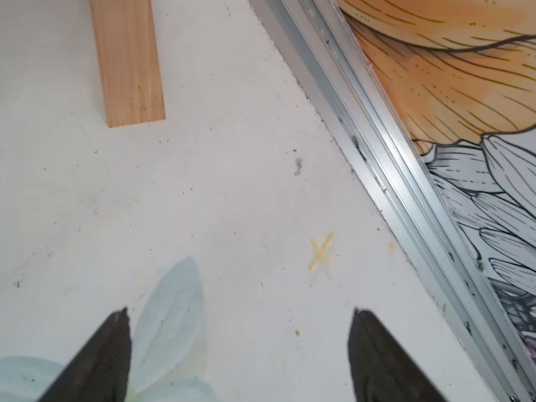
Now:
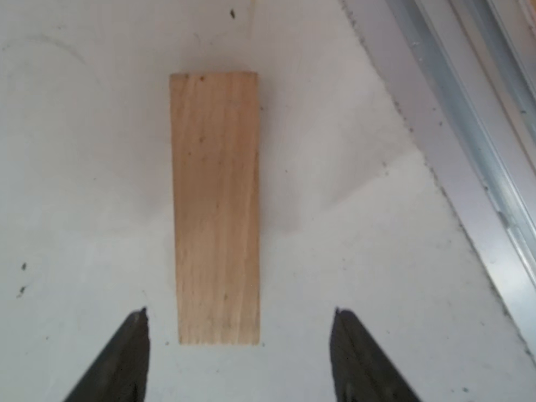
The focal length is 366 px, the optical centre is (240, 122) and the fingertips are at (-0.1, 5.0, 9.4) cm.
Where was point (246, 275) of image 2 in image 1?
[151, 71]
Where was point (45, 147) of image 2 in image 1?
out of view
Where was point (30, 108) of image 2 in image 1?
out of view
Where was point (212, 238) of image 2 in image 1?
[125, 47]
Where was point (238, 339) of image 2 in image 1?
[151, 117]
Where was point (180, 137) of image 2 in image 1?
out of view
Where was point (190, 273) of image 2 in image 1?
[111, 74]
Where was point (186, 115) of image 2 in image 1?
out of view
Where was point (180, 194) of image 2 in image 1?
[97, 18]
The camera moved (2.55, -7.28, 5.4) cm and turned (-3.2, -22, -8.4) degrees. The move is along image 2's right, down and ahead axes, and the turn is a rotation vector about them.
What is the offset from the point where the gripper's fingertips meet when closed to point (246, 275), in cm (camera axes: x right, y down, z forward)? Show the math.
Match in image 1: (151, 71)
Lens distortion: small
Without the rotation = (151, 71) rotated by (3.2, 22, 8.4) degrees = (303, 49)
Parallax in y = 49 − 275 = -226 px
Pixels from centre = 49 − 122 = -73 px
Depth = (focal length × move down − pixels from centre × move ahead) / parallax = (366 × (-7.28) − (-73) × 5.4) / (-226) = (-2664.48 − (-394.2)) / (-226) = -2270.28 / (-226) = 10.0 cm
Right of the camera ≈ 0.2 cm
Down from the camera ≈ 3.9 cm
From the fingertips = (right, down, depth) − fingertips = (0.2, 3.9, 10.0) − (-0.1, 5.0, 9.4) = (0.3, -1.1, 0.6) cm
Between the fingers? maybe
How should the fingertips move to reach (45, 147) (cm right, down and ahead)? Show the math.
Match in image 1: out of view, so can't triangulate
Estimated depth ≈ 11.8 cm
Right of the camera = (x − centre x) × depth / focal length = (45 − 240) × 11.8 / 366 = -6.3 cm
Down from the camera = (y − centre y) × depth / focal length = (147 − 122) × 11.8 / 366 = 0.8 cm
From the fingertips = (right, down, depth) − fingertips = (-6.3, 0.8, 11.8) − (-0.1, 5.0, 9.4) = (-6.2, -4.2, 2.4) cm
Between the fingers? no
